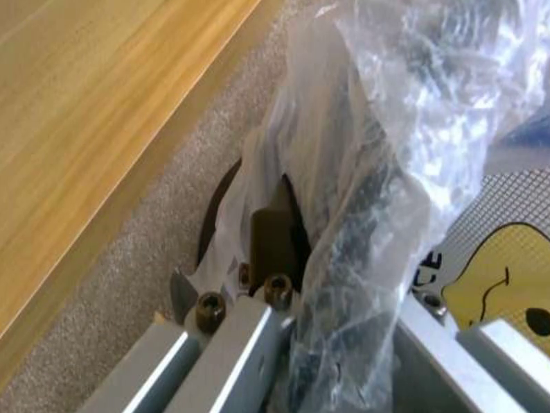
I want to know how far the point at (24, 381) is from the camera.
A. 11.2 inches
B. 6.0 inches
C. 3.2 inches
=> A.
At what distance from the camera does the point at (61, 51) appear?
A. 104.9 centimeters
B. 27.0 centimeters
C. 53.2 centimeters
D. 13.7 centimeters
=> B.
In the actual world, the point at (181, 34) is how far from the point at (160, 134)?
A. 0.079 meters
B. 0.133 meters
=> A.
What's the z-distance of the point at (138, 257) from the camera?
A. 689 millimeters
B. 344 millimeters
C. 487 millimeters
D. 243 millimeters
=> B.
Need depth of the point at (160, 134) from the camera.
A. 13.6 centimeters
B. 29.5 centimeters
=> B.
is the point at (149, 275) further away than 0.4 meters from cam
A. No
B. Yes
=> A.
